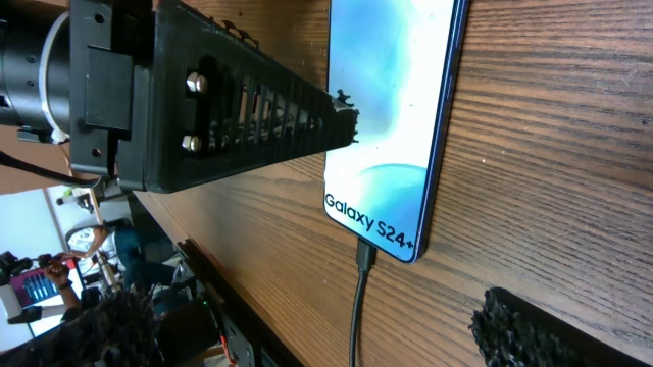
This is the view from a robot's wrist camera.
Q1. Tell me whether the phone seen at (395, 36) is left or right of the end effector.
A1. Right.

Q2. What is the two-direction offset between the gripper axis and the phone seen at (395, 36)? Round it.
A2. Right: 1 in; up: 3 in.

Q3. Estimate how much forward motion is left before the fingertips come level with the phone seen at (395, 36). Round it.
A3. ~4 in.

